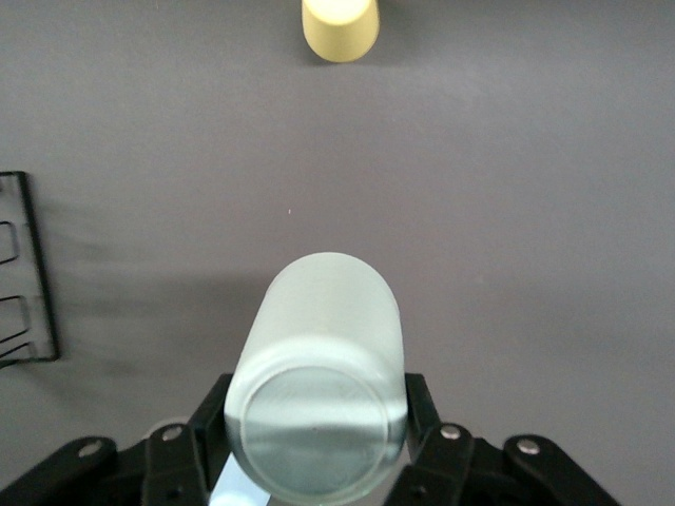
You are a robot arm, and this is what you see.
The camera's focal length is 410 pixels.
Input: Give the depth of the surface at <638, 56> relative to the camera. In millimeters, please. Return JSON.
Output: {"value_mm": 407}
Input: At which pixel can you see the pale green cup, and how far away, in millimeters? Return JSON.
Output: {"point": [322, 381], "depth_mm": 122}
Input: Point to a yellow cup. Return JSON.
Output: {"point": [340, 25]}
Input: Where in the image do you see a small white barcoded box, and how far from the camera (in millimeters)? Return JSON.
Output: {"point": null, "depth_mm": null}
